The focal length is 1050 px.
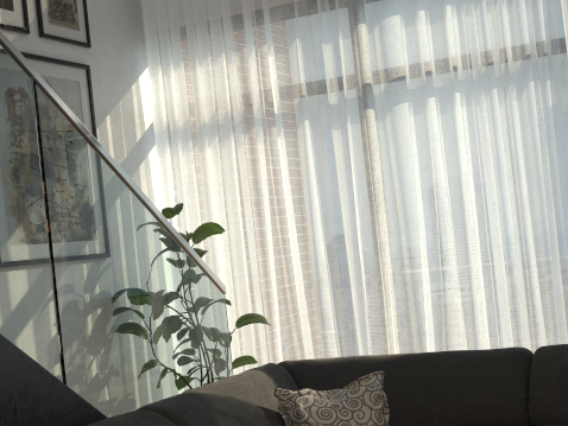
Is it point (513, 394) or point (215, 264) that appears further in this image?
point (215, 264)

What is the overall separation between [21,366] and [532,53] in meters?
3.06

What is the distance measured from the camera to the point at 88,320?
10.5 ft

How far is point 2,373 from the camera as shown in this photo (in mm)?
2762

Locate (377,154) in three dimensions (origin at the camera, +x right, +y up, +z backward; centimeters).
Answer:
(48, 30, -540)

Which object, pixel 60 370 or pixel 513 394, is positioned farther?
pixel 513 394

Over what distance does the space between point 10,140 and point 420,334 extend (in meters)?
2.86

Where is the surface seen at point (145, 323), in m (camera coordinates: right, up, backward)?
(-0.46, -0.37, -3.50)

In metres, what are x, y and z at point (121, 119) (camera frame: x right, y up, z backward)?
(-0.87, 0.50, -5.65)

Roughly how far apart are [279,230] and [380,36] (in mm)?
1139

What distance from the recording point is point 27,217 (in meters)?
3.00

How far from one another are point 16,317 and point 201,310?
104 centimetres

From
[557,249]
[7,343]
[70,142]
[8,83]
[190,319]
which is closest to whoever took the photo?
[7,343]

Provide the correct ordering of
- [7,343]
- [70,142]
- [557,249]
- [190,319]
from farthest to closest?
[557,249]
[190,319]
[70,142]
[7,343]

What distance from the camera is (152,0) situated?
582cm

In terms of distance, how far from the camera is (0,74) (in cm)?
296

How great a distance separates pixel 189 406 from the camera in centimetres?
316

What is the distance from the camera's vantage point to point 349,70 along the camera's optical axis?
534 centimetres

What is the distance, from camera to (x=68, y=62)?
523 cm

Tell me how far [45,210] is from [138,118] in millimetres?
2783

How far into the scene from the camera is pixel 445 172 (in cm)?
513

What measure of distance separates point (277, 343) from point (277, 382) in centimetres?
201

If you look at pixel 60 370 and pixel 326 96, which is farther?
pixel 326 96
